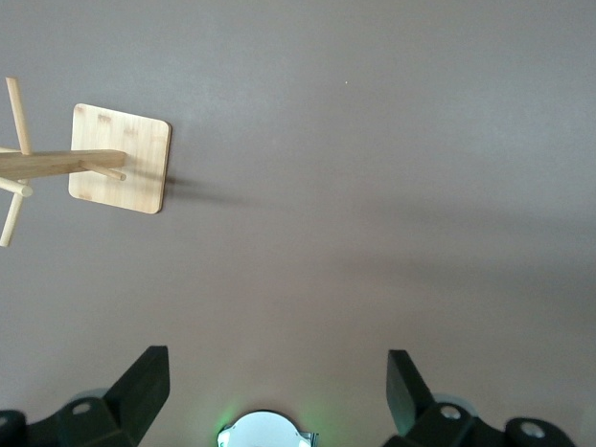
Out of the surface at (99, 365) and the surface at (207, 34), which is closer in?
surface at (207, 34)
From where this photo was taken, how far away is the surface at (499, 308) in cm? Roughly is fine. Just the number.
67
Estimate how far from the lens the surface at (49, 406) is. Answer in cm. Roughly is fine. Just the number.
74
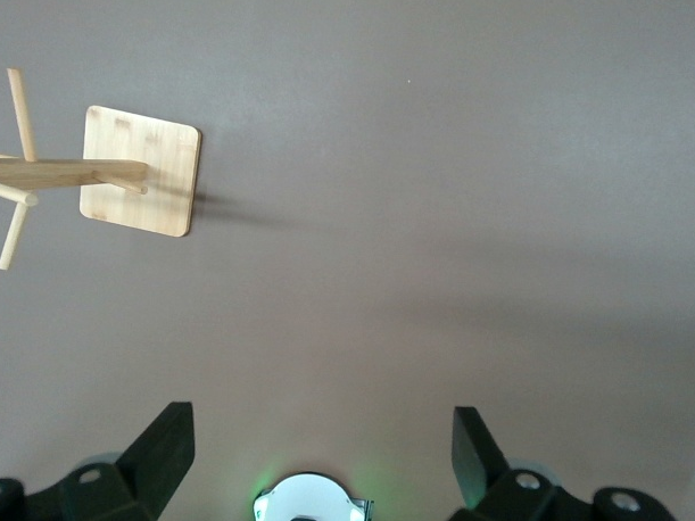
Out of the surface at (629, 27) and the surface at (563, 452), which is closer in?
surface at (629, 27)
From where this photo was taken, how far away is the surface at (382, 69) in cm? Roughly is fine. Just the number.
60
Estimate how far from the lens the surface at (379, 311) is. Answer in cm. Roughly is fine. Just the number.
67
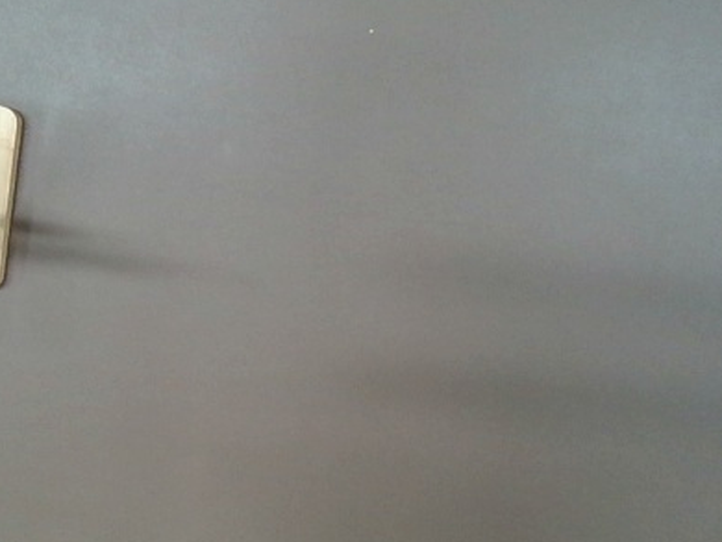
From where this photo was taken, how far away is the surface at (330, 230) in cm? Roughly is fine. Just the number.
62
Estimate how far from the lens the surface at (152, 324) is. Answer in cm. Roughly is fine. Just the number.
62
